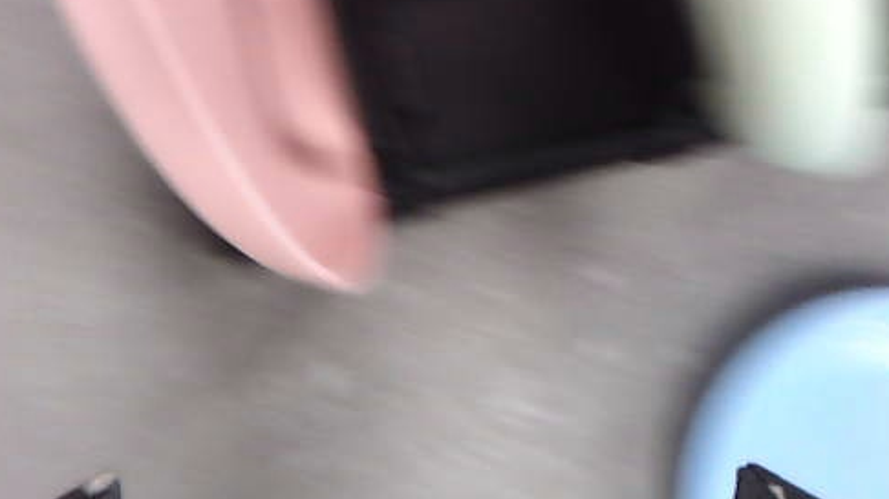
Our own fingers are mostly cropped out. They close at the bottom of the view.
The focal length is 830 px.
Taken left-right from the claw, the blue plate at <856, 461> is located 171 mm right.
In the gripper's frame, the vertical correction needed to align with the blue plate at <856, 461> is 110 mm down.
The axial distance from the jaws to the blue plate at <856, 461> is 188 mm.
